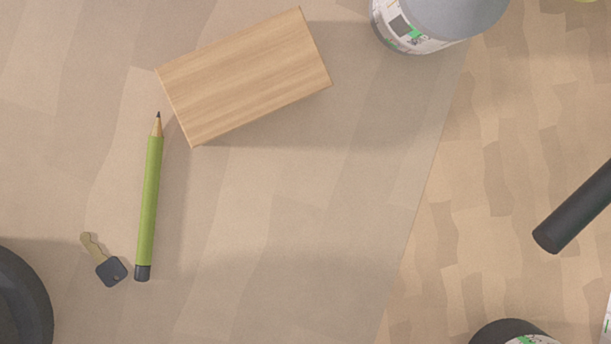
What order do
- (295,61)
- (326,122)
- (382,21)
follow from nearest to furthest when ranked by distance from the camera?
(295,61)
(382,21)
(326,122)

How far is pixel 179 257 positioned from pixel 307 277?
0.319 feet

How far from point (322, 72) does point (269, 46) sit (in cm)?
3.8

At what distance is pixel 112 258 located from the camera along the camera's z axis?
46.1cm

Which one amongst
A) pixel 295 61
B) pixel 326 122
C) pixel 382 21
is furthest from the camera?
pixel 326 122

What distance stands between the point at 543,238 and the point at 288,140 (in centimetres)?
19.2

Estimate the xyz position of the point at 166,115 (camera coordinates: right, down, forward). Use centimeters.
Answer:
(-10.2, -4.1, 45.9)

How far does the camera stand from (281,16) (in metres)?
0.398

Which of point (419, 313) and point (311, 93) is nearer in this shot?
point (311, 93)

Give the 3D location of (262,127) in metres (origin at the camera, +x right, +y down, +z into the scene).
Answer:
(-0.032, -0.033, 0.467)

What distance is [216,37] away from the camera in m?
0.458

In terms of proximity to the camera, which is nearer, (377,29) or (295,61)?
(295,61)

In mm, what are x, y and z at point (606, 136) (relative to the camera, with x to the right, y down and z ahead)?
(237, -28, 493)

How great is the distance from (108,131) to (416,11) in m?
0.236

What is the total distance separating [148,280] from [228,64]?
0.173 m

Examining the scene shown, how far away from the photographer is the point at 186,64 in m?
0.395

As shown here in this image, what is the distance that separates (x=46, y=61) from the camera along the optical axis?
1.472ft

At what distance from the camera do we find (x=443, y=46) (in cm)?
41.1

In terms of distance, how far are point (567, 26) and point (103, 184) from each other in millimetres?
370

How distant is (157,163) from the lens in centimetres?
45.1

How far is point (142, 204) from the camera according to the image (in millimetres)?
453

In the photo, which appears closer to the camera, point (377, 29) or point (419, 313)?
point (377, 29)

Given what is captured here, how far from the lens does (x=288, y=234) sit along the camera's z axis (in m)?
0.475
